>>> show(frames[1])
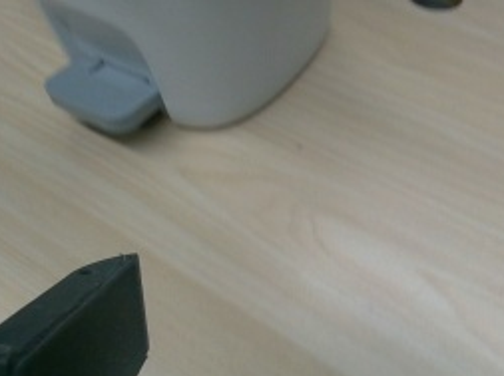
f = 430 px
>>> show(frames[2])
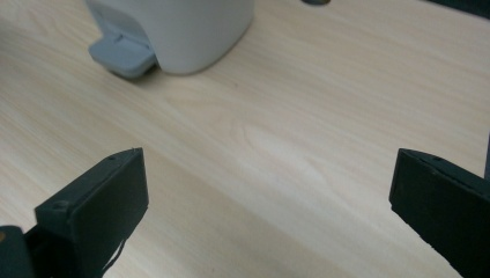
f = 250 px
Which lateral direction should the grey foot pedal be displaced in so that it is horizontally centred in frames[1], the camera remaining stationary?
Right

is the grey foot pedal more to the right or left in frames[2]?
Left

